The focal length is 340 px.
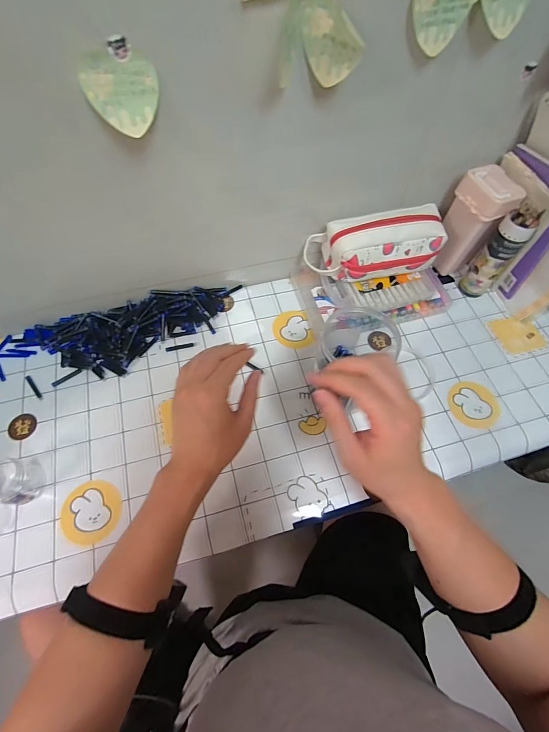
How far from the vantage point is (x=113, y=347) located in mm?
563

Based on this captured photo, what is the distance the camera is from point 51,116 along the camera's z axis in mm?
394

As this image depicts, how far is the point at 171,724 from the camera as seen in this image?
41.8 cm

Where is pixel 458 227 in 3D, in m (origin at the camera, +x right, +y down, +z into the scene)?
(0.321, -0.240, 0.595)

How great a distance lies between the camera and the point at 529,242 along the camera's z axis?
556 mm

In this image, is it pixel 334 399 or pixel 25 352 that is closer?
pixel 334 399

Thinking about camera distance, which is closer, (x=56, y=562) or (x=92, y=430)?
(x=56, y=562)

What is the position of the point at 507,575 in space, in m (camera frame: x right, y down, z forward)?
(0.224, 0.202, 0.330)

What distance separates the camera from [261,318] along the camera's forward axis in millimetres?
616

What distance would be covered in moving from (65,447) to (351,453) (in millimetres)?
418

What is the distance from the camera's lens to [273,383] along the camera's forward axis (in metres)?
0.55

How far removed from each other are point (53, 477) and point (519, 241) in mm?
778

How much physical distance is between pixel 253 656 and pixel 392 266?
22.00 inches

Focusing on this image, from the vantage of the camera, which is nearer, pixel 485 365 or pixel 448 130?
pixel 448 130

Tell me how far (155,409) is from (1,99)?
410mm

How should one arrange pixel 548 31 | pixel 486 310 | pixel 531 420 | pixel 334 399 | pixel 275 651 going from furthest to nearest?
pixel 486 310 > pixel 531 420 > pixel 548 31 > pixel 275 651 > pixel 334 399

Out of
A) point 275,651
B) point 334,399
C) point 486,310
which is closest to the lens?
point 334,399

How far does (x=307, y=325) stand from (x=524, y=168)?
408mm

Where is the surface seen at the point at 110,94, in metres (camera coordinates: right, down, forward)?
(-0.164, -0.271, 0.341)

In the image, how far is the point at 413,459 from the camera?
300 millimetres

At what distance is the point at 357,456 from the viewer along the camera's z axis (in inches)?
12.08

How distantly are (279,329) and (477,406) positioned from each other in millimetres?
347

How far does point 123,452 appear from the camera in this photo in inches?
19.50
